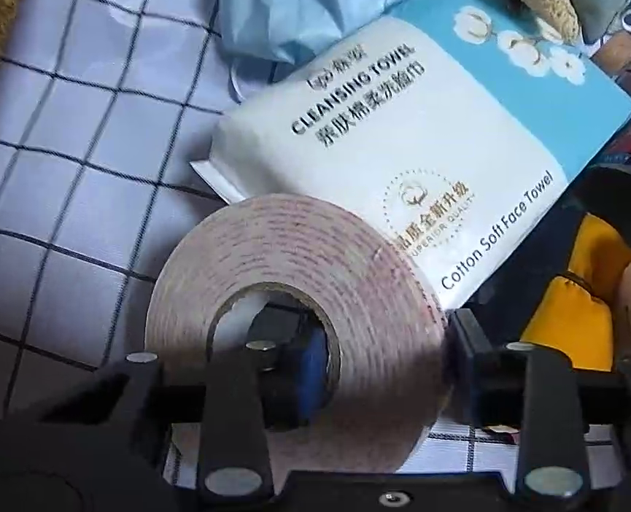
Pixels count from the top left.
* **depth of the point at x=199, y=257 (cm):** 14.0
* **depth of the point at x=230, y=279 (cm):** 13.6
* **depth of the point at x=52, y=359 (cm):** 18.8
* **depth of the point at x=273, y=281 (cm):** 13.3
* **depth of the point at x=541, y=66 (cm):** 19.0
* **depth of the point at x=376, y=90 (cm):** 17.8
